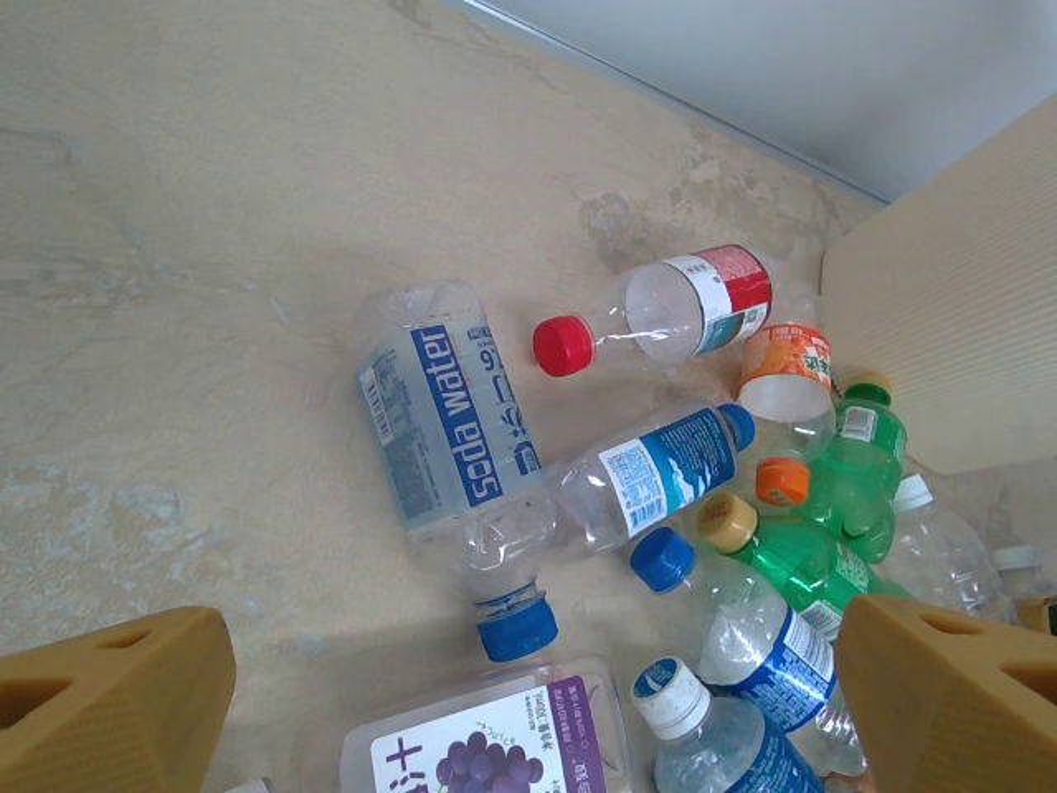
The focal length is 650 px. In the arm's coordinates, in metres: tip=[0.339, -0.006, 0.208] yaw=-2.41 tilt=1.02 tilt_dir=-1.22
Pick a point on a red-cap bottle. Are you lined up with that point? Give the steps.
Red-cap bottle: at (669, 311)
Where the gripper would land if it went straight down: (261, 675)
Gap right in the picture ≈ 0.174 m
Gap up in the picture ≈ 0.189 m
Picture right, in the arm's axes = (cos(yaw), sin(yaw)) = (cos(-2.41), sin(-2.41)) = (-0.744, -0.668)
Picture up, in the arm's axes = (-sin(yaw), cos(yaw)) = (0.668, -0.744)
Move = gap right × picture right + gap up × picture up = 0.174 × (-0.744, -0.668) + 0.189 × (0.668, -0.744) = (-0.003, -0.257) m
New position = tip + move = (0.339, -0.006) + (-0.003, -0.257) = (0.336, -0.263) m
Length of the move = √((-0.003)² + (-0.257)²) = 0.257 m
Lined up (within 0.02 m)? 0.257 ≥ 0.02, so no
